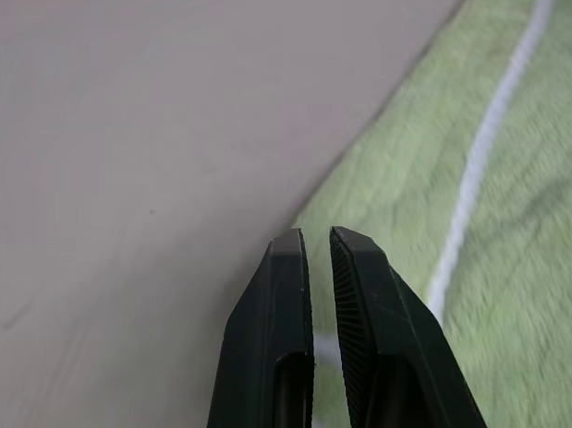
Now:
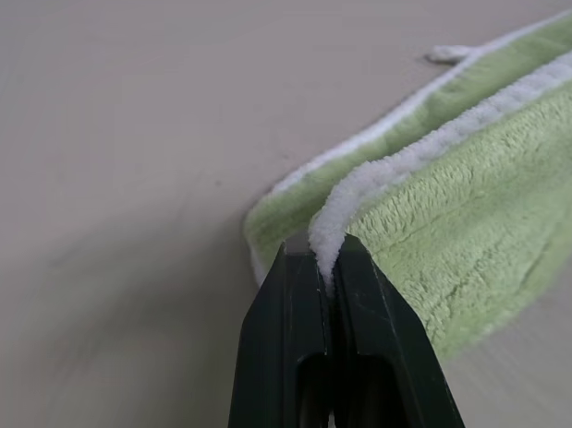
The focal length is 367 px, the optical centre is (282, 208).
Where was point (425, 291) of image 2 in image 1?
hidden
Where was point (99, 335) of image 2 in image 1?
[45, 395]
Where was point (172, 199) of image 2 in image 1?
[107, 246]
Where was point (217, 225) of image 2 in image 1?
[148, 263]
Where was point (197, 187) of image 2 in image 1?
[129, 229]
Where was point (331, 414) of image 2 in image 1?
on the gripper
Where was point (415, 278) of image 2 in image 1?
hidden
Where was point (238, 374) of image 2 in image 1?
on the gripper
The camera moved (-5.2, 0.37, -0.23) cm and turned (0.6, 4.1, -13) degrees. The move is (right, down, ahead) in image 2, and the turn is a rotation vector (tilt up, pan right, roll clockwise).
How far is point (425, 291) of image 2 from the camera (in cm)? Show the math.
In image 1: hidden, so can't triangulate
Depth by eye ≈ 11.1 cm
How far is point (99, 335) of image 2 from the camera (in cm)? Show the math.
In image 1: (45, 395)
Lens distortion: small
With the camera's turn undone = (45, 395) rotated by (-0.6, -4.1, 13) degrees = (-35, 346)
Shift in x = -35 - 99 = -134 px
Pixels from centre = -35 - 282 = -317 px
Depth = (focal length × move right - pixels from centre × move ahead) / shift = (367 × (-5.2) - (-317) × (-0.23)) / (-134) = (-1908.4 - 72.91) / (-134) = -1981.31 / (-134) = 14.8 cm
